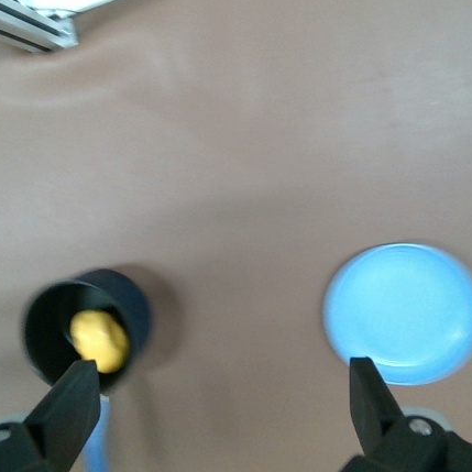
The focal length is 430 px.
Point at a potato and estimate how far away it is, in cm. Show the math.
Position in the image: (99, 340)
Endpoints: (74, 314), (123, 363)
Size in pixels = √((123 - 74)² + (363 - 314)²) = 69 px
True size ≈ 10.3 cm
Depth = focal length · true size / size in pixels = 430 · 10.3 / 69 = 64.2 cm
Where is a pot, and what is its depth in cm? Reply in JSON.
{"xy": [130, 303], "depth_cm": 60.2}
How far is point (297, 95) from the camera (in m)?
0.579
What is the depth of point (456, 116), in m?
0.548
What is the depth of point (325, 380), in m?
0.623
